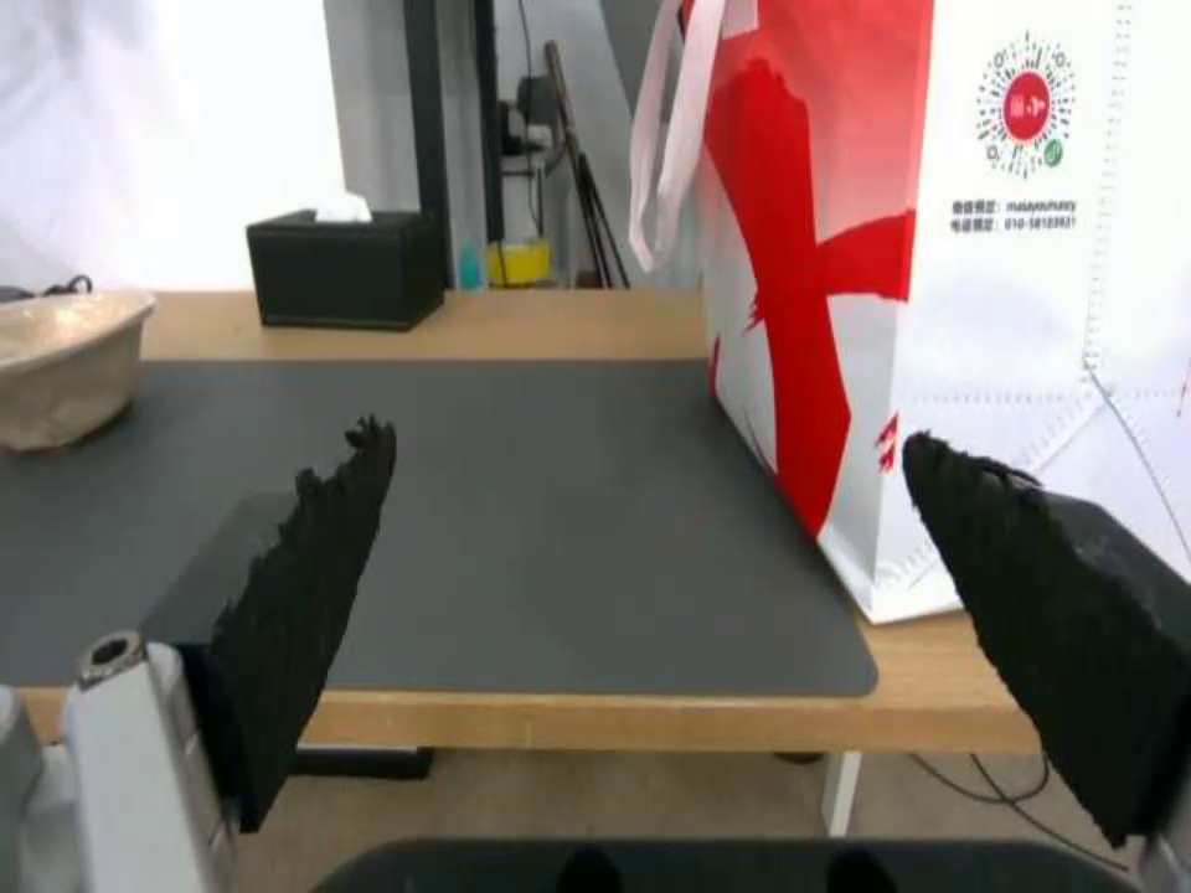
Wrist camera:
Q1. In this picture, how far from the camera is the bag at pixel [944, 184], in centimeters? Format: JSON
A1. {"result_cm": 26.8}

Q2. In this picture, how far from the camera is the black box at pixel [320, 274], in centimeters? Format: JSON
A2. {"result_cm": 72.5}

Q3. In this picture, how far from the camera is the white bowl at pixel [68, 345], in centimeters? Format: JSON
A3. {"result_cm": 44.5}

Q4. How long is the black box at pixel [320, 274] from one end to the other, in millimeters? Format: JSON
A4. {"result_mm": 229}

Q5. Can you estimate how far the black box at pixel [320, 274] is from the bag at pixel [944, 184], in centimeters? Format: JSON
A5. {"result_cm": 67.6}

